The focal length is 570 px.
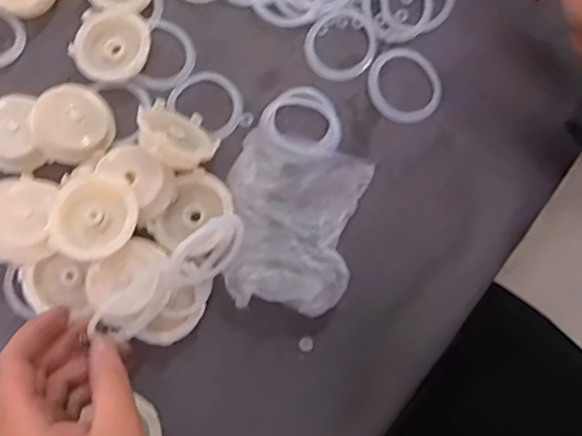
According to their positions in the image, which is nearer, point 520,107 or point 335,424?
point 335,424

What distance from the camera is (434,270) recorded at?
388 millimetres

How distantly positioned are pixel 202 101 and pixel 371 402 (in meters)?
0.23

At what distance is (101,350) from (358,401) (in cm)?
16.5

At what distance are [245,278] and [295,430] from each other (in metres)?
0.10

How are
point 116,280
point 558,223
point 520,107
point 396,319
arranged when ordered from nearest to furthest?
1. point 116,280
2. point 396,319
3. point 520,107
4. point 558,223

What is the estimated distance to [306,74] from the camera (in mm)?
422

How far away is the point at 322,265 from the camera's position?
356 mm

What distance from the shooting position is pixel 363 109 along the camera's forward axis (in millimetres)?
416

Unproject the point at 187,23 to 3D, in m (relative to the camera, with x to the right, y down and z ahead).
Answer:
(-0.077, -0.145, 0.426)

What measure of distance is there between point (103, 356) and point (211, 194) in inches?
5.17

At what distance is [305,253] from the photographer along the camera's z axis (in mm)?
366

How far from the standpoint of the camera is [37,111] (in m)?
0.36

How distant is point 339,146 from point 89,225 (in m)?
0.18

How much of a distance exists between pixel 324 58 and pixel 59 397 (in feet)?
0.95

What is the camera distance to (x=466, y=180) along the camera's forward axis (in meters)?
0.41

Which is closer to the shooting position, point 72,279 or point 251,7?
point 72,279

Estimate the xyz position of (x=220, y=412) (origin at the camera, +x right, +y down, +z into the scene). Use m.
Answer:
(-0.044, 0.121, 0.355)

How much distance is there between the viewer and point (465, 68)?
0.43 metres

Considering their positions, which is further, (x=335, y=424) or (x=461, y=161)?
(x=461, y=161)

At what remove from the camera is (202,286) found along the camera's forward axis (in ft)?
1.17

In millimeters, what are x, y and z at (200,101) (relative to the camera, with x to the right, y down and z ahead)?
(-64, -82, 402)

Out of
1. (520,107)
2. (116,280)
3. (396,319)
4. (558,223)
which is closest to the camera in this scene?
(116,280)
